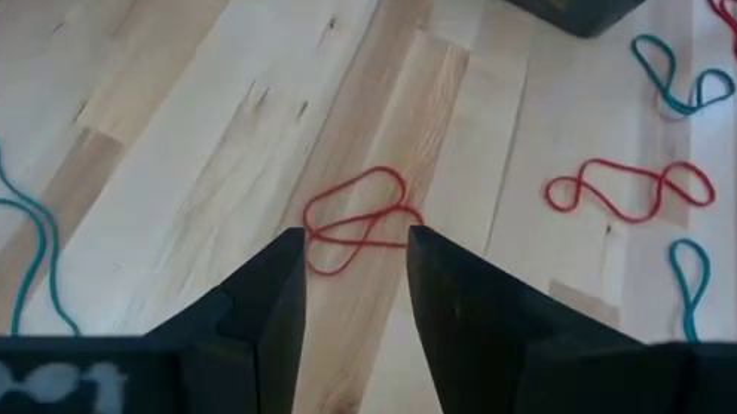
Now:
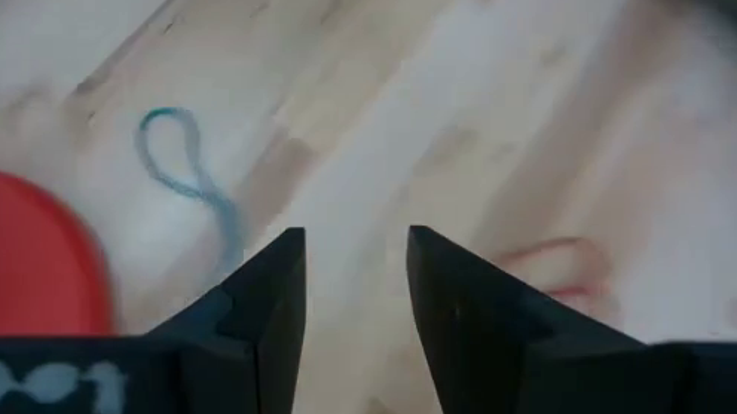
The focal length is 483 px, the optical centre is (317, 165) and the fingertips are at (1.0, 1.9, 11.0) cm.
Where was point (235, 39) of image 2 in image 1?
[30, 61]
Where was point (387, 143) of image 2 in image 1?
[189, 123]
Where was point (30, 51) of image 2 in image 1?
out of view
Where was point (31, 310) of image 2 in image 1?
out of view
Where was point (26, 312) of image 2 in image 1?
out of view
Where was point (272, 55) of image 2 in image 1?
[68, 69]
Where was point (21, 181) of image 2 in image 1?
out of view
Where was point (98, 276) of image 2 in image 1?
out of view
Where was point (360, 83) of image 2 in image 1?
[157, 78]
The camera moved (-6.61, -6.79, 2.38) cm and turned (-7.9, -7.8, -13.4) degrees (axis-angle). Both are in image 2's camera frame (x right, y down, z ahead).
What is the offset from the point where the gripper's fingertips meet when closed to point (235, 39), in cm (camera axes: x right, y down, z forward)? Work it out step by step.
Same point in image 1: (30, 61)
Lens distortion: small
With the camera's turn undone = (30, 61) rotated by (7.9, 7.8, 13.4) degrees = (139, -58)
Parallax in y = -58 - 39 = -97 px
Pixels from centre = -58 - 165 = -223 px
Depth = (focal length * move down - pixels from centre * move ahead) / parallax = (483 * (-6.79) - (-223) * 2.38) / (-97) = (-3279.57 - (-530.74)) / (-97) = -2748.83 / (-97) = 28.3 cm
Right of the camera = (x - centre x) * depth / focal length = (235 - 317) * 28.3 / 483 = -4.8 cm
Down from the camera = (y - centre y) * depth / focal length = (39 - 165) * 28.3 / 483 = -7.4 cm
Offset = (right, down, depth) - fingertips = (-4.8, -7.4, 28.3) - (1.0, 1.9, 11.0) = (-5.8, -9.3, 17.3) cm
Between the fingers? no
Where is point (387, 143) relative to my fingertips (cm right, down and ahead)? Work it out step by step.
Same point in image 1: (189, 123)
Lens distortion: small
With the camera's turn undone = (189, 123) rotated by (7.9, 7.8, 13.4) degrees = (275, 36)
Parallax in x = 275 - 387 = -112 px
Pixels from centre = 275 - 317 = -42 px
Depth = (focal length * move right - pixels from centre * move ahead) / parallax = (483 * (-6.61) - (-42) * 2.38) / (-112) = (-3192.63 - (-99.96)) / (-112) = -3092.67 / (-112) = 27.6 cm
Right of the camera = (x - centre x) * depth / focal length = (387 - 317) * 27.6 / 483 = 4.0 cm
Down from the camera = (y - centre y) * depth / focal length = (143 - 165) * 27.6 / 483 = -1.3 cm
Offset = (right, down, depth) - fingertips = (4.0, -1.3, 27.6) - (1.0, 1.9, 11.0) = (3.0, -3.2, 16.6) cm
Between the fingers? no
